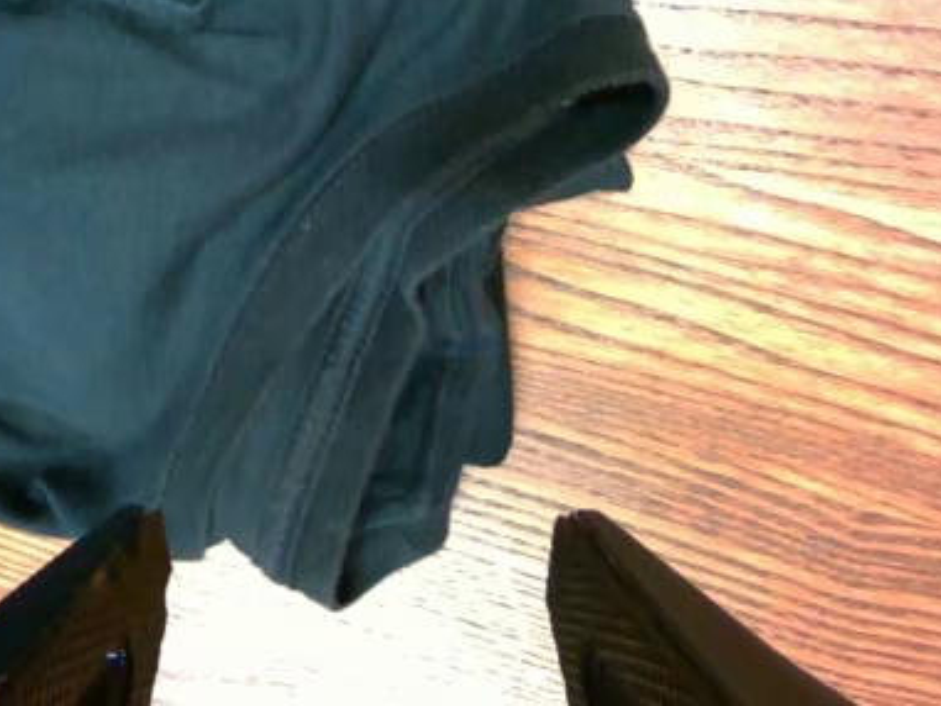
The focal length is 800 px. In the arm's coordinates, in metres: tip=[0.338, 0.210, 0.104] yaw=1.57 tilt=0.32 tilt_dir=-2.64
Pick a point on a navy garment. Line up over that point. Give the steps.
Navy garment: at (112, 176)
Where the gripper would land: (419, 359)
Error right in the image ≈ -0.072 m
Error up in the image ≈ 0.040 m
Image right, in the arm's axes = (cos(yaw), sin(yaw)) = (cos(1.57), sin(1.57)) = (0.001, 1.000)
Image up, in the arm's axes = (-sin(yaw), cos(yaw)) = (-1.000, 0.001)
Move = error right × image right + error up × image up = -0.072 × (0.001, 1.000) + 0.040 × (-1.000, 0.001) = (-0.040, -0.072) m
Goal = tip + move = (0.338, 0.210) + (-0.040, -0.072) = (0.298, 0.138) m
Length of the move = √((-0.040)² + (-0.072)²) = 0.082 m
Lined up already (within 0.02 m)? 0.082 ≥ 0.02, so no
